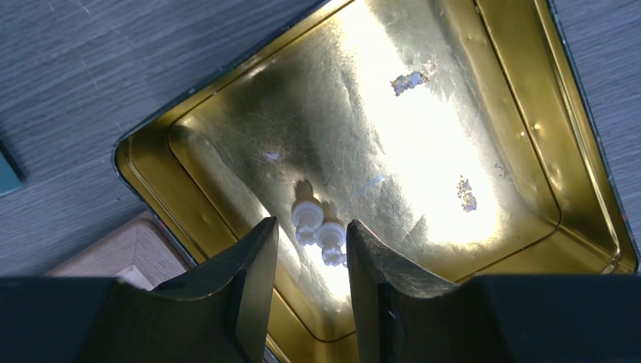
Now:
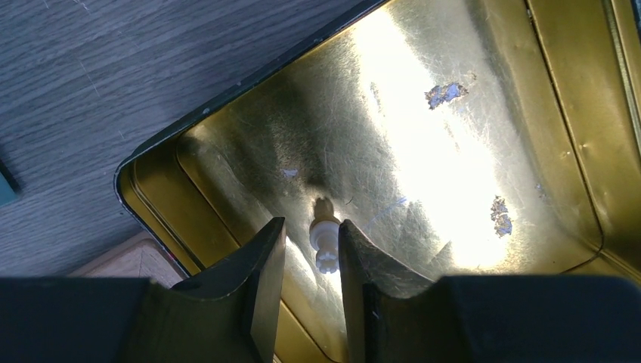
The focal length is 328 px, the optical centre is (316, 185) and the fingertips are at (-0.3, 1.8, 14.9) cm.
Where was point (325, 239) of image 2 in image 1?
[305, 216]
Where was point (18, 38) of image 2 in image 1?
[26, 39]
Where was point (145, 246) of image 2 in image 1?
[140, 225]
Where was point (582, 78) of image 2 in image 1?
[526, 67]
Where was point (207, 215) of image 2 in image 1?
[197, 197]
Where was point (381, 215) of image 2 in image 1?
[356, 195]
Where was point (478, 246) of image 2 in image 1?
[449, 222]
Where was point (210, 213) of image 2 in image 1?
[200, 196]
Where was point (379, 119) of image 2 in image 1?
[351, 106]
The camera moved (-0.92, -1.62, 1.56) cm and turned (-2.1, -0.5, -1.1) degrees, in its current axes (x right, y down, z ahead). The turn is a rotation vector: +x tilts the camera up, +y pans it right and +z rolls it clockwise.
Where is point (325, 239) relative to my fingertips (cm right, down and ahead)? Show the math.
In image 1: (305, 216)
Lens distortion: small
Corrected for the turn = (305, 216) rotated by (2.1, 0.5, 1.1) degrees = (307, 204)
Parallax in y = 204 − 239 = -35 px
Pixels from centre = 204 − 185 = 19 px
Depth = (focal length × move down − pixels from centre × move ahead) / parallax = (328 × (-1.62) − 19 × 1.56) / (-35) = (-531.36 − 29.64) / (-35) = -561 / (-35) = 16.0 cm
Right of the camera = (x − centre x) × depth / focal length = (325 − 316) × 16.0 / 328 = 0.4 cm
Down from the camera = (y − centre y) × depth / focal length = (239 − 185) × 16.0 / 328 = 2.6 cm
From the fingertips = (right, down, depth) − fingertips = (0.4, 2.6, 16.0) − (-0.3, 1.8, 14.9) = (0.7, 0.8, 1.1) cm
Would the fingertips close on that exact spot? maybe
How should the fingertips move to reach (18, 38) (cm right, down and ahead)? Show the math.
In image 1: (26, 39)
Lens distortion: small
Corrected for the turn = (26, 39) rotated by (2.1, 0.5, 1.1) degrees = (29, 20)
Parallax in y = 20 − 38 = -18 px
Pixels from centre = 20 − 185 = -165 px
Depth = (focal length × move down − pixels from centre × move ahead) / parallax = (328 × (-1.62) − (-165) × 1.56) / (-18) = (-531.36 − (-257.4)) / (-18) = -273.96 / (-18) = 15.2 cm
Right of the camera ≈ -14.0 cm
Down from the camera ≈ -6.9 cm
From the fingertips = (right, down, depth) − fingertips = (-14.0, -6.9, 15.2) − (-0.3, 1.8, 14.9) = (-13.7, -8.7, 0.3) cm
Would the fingertips close on that exact spot? no
